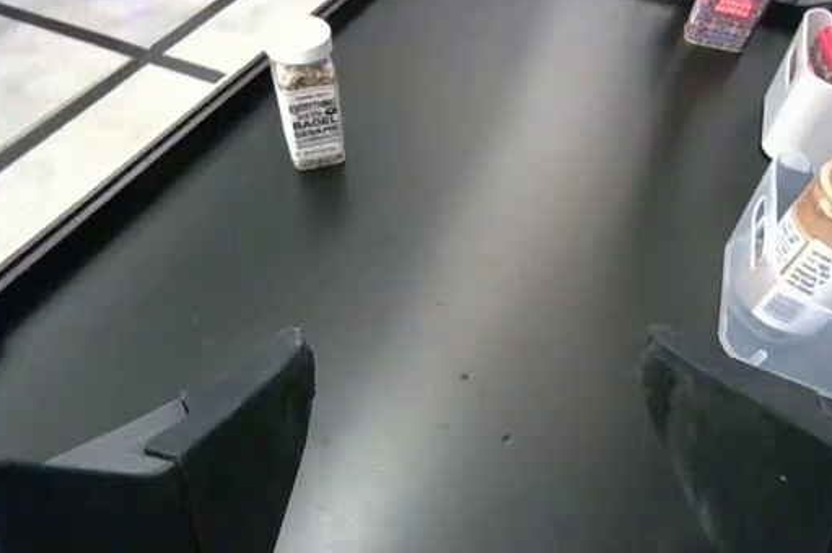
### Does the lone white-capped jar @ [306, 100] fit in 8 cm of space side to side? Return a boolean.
true

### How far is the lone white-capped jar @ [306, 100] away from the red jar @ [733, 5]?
~46.3 cm

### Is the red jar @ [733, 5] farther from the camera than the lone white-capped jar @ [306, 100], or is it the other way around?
the red jar

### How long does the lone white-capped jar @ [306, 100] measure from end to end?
~11.2 cm

